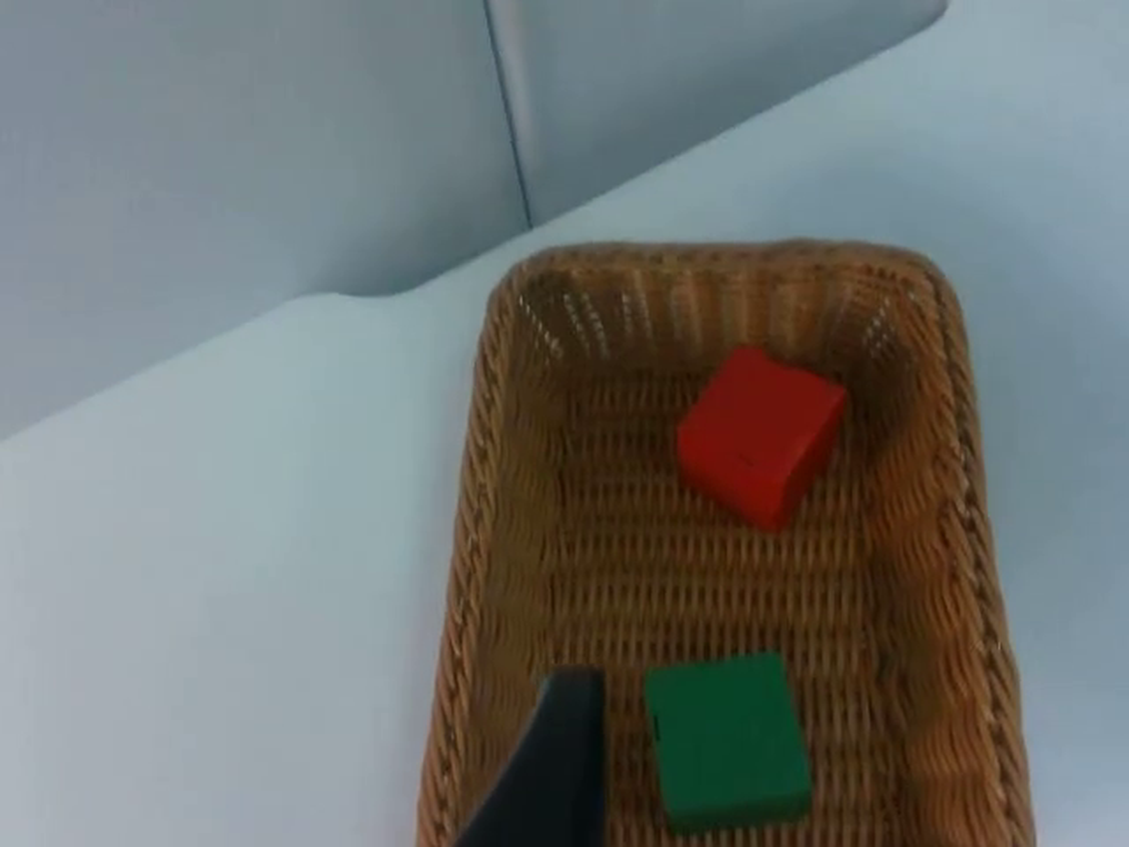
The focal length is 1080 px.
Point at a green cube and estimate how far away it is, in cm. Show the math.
Position in the image: (727, 738)
Endpoints: (655, 755), (802, 732)
Size in pixels = √((802 − 655)² + (755 − 732)²) = 149 px
True size ≈ 4.9 cm
Distance from the camera = focal length × true size / size in pixels = 1080 × 4.9 / 149 = 35.5 cm
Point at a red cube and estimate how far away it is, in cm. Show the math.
Position in the image: (759, 438)
Endpoints: (716, 500), (802, 367)
Size in pixels = √((802 − 716)² + (500 − 367)²) = 158 px
True size ≈ 6.6 cm
Distance from the camera = focal length × true size / size in pixels = 1080 × 6.6 / 158 = 45.1 cm
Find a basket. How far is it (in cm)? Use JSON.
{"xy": [473, 530], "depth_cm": 41.0}
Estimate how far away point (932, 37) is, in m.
0.60
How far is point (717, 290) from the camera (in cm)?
47.2
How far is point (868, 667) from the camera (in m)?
0.42
